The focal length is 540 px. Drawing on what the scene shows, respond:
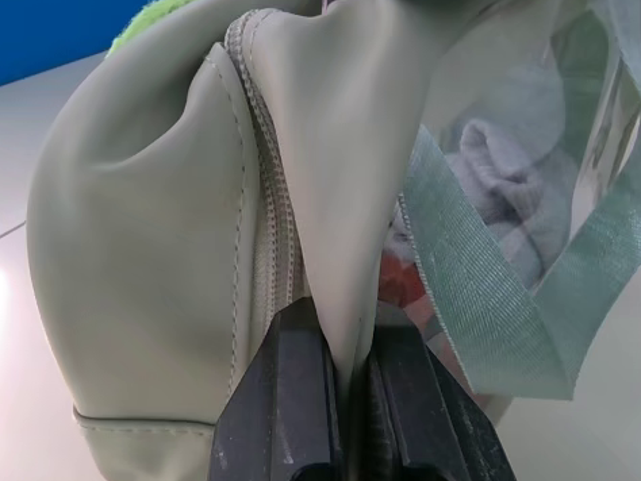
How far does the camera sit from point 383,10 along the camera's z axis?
0.304ft

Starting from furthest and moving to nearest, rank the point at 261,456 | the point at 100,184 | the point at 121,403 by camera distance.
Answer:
1. the point at 121,403
2. the point at 100,184
3. the point at 261,456

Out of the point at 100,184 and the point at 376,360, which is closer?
the point at 376,360

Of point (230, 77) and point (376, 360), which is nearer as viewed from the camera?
point (376, 360)

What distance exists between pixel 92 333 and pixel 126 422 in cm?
2.7

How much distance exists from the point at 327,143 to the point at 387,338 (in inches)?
1.21

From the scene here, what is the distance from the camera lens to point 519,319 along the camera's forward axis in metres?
0.110

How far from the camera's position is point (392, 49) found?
0.087 meters

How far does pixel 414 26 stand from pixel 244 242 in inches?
1.87

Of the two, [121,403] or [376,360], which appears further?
[121,403]

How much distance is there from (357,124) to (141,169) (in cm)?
3.9

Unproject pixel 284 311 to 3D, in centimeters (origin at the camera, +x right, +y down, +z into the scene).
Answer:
(-0.6, 1.2, 9.0)

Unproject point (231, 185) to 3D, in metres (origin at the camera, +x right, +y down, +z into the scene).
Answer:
(-0.016, -0.010, 0.096)

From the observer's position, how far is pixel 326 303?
0.255 feet

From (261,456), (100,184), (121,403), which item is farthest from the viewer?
(121,403)

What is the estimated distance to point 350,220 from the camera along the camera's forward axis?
7.7cm

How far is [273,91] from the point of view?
0.089 meters

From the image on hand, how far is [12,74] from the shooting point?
38.8 cm

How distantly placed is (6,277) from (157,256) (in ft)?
0.637

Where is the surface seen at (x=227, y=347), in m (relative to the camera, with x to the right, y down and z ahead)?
(-0.019, 0.022, 0.107)

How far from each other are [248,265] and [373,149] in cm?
3.6

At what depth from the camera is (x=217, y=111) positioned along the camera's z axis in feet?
0.306

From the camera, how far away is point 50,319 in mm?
103
